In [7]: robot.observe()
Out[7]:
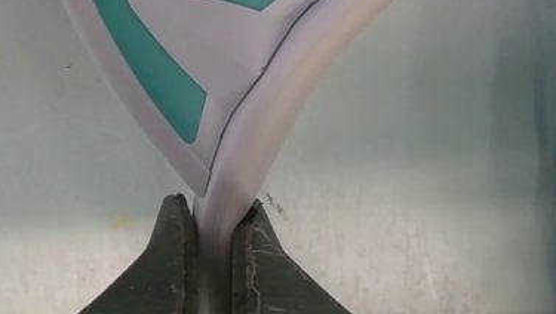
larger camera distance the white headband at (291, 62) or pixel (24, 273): pixel (24, 273)
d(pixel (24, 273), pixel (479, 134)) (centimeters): 13.3
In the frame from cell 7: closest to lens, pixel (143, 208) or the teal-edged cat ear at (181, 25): teal-edged cat ear at (181, 25)
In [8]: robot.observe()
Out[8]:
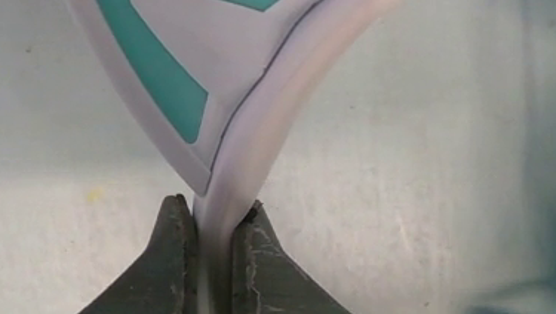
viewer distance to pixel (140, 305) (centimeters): 8.4
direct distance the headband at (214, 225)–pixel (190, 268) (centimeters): 2.3
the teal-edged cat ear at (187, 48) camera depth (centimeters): 11.2
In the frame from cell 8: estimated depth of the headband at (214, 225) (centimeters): 12.3
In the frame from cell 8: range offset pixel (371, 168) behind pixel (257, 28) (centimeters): 8.0
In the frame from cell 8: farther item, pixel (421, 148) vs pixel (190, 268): pixel (421, 148)
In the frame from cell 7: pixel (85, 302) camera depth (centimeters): 17.6
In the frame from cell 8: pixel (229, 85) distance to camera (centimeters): 11.5
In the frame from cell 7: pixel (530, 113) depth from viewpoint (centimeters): 18.8
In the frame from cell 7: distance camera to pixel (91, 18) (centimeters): 10.8
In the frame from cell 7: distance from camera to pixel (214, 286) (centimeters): 9.2
